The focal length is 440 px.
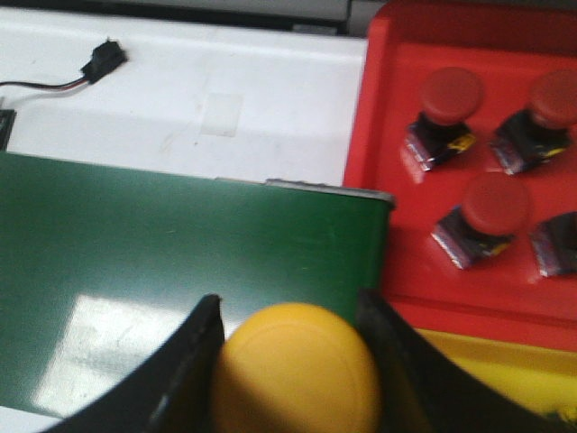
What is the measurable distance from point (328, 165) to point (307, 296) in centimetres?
13.3

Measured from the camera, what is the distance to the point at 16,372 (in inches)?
9.86

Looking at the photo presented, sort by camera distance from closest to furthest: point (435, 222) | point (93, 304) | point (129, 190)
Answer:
point (93, 304) < point (129, 190) < point (435, 222)

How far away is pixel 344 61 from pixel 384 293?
0.202 metres

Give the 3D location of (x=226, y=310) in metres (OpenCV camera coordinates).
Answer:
(-0.033, 0.059, 0.250)

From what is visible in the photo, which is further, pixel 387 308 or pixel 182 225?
pixel 182 225

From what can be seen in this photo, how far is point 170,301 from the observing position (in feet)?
0.837

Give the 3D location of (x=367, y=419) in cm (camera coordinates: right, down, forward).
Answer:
(1.6, 4.1, 8.6)

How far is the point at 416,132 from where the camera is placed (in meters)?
0.317

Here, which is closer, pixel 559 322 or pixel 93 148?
pixel 559 322

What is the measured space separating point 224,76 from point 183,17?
0.080m

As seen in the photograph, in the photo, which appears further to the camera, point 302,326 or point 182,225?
point 182,225

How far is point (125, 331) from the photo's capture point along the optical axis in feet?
0.827

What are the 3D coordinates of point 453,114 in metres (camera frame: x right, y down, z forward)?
(0.102, -0.056, 0.271)

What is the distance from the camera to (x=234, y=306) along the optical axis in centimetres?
25.1

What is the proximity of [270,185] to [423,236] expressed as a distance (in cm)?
12.2

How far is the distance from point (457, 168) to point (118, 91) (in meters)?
0.294

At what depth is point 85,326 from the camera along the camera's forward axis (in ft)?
0.837

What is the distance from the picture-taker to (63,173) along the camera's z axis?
0.289m

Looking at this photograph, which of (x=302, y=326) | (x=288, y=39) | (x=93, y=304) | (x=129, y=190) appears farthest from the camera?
(x=288, y=39)

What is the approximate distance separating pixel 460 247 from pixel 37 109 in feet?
1.204

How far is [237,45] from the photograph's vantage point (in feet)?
1.318

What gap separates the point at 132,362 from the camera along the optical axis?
0.246m
